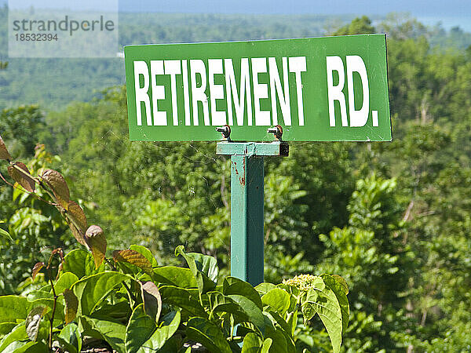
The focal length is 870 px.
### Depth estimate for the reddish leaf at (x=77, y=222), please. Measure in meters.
1.79

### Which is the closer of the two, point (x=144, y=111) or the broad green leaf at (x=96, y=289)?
broad green leaf at (x=96, y=289)

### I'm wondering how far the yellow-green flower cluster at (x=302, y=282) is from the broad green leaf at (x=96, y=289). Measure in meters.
0.50

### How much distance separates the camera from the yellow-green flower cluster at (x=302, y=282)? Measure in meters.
2.08

